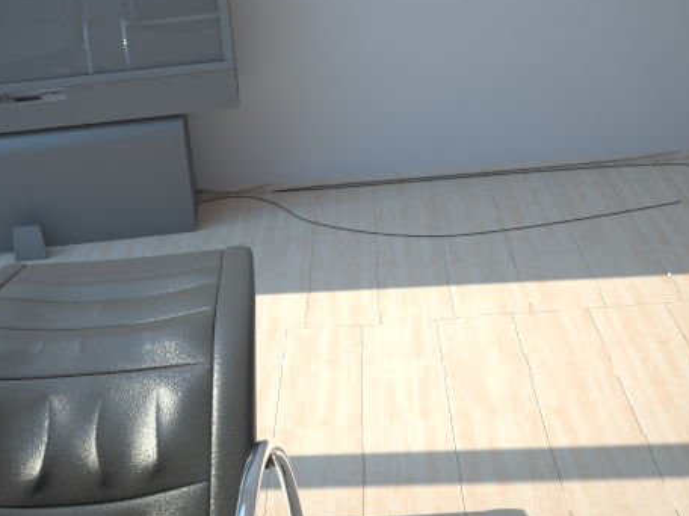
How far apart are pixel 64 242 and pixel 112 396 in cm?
299

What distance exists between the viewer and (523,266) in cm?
486

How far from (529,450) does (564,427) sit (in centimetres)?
16

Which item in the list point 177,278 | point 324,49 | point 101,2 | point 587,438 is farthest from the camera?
point 324,49

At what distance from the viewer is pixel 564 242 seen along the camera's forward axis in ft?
16.6

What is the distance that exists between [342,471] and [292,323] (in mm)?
1055

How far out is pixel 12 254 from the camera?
18.0ft

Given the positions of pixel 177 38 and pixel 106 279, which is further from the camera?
pixel 177 38

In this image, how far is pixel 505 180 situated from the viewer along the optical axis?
585 centimetres

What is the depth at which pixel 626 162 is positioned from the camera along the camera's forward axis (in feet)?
19.5

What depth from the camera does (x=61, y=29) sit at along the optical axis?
529 cm

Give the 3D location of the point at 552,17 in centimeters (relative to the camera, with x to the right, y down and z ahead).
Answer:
(88, -103, 572)

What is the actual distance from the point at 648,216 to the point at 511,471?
2.05 m

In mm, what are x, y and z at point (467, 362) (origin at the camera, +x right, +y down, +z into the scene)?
(377, 321, 4126)

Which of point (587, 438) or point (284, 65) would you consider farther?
point (284, 65)

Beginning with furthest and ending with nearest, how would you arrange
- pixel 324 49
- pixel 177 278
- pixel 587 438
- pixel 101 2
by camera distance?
pixel 324 49
pixel 101 2
pixel 587 438
pixel 177 278

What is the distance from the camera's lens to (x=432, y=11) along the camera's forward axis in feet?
18.7

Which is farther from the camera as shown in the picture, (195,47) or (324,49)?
(324,49)

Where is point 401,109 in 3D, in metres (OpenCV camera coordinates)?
(0.25, -0.65, 5.86)

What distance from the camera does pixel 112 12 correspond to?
208 inches

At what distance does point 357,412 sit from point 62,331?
4.09 feet

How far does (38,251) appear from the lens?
5.38 m

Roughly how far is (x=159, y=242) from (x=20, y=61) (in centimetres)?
92
